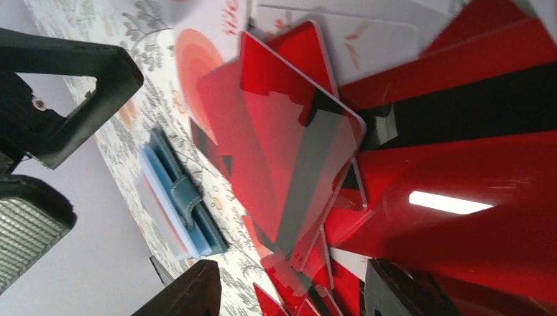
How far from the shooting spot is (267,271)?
18.1 centimetres

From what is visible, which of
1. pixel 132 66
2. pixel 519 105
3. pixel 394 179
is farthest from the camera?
pixel 132 66

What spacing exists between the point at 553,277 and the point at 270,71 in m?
0.087

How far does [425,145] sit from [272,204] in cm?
8.2

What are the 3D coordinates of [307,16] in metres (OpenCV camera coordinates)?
(0.008, -0.037, 0.081)

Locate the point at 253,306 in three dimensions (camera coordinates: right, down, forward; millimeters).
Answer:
(-19, 116, 238)

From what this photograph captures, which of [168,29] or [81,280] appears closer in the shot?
[168,29]

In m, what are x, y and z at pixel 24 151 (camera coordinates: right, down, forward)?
(-0.112, -0.003, 0.139)

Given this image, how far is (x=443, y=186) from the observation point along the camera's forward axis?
0.223 feet

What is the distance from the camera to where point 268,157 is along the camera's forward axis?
0.405ft

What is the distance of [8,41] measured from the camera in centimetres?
10.4

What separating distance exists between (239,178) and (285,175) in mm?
41

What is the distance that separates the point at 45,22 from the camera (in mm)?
446

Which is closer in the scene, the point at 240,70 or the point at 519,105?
the point at 519,105

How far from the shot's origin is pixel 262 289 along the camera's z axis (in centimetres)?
20.3

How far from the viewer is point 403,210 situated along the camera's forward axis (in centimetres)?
8.0

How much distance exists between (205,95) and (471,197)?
0.116m

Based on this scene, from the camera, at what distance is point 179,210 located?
223 mm

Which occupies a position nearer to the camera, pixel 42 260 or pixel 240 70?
pixel 240 70

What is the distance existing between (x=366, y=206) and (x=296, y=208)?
3.8 cm

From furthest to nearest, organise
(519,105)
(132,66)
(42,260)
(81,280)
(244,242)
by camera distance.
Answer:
1. (81,280)
2. (42,260)
3. (244,242)
4. (132,66)
5. (519,105)

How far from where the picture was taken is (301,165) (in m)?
0.108

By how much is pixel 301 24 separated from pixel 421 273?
0.075 meters
